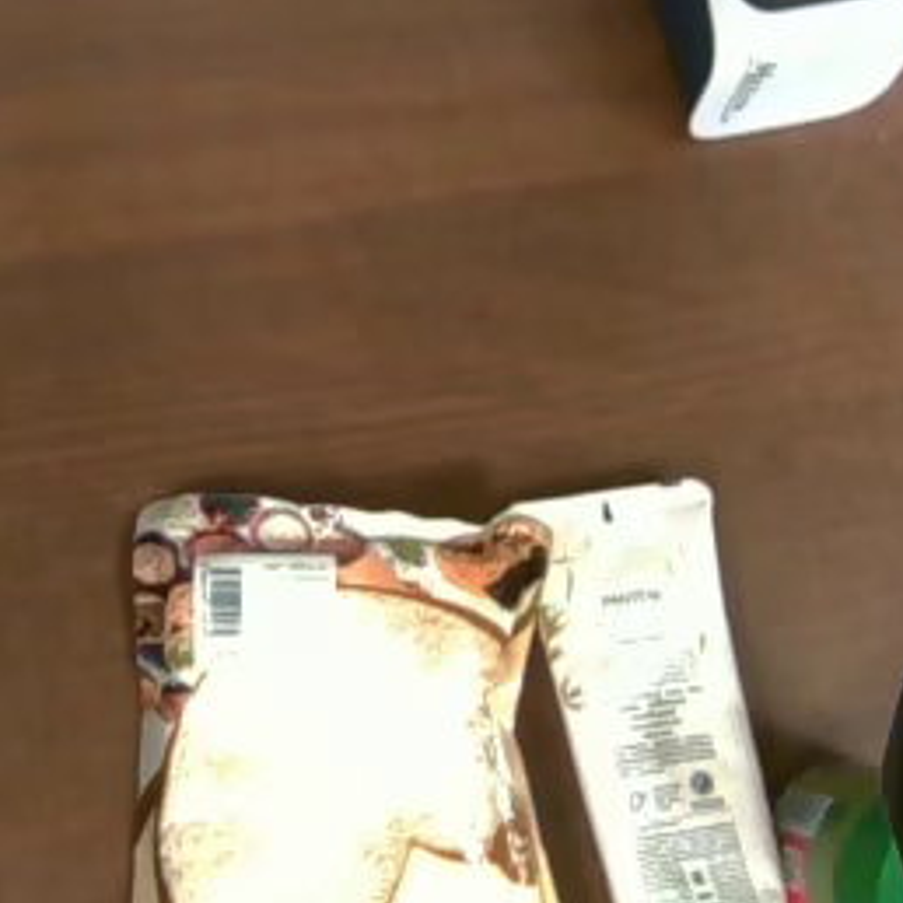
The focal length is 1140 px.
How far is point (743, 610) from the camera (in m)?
0.427
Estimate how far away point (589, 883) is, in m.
0.375
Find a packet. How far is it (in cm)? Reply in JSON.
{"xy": [334, 617], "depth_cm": 39.4}
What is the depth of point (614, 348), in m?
0.451
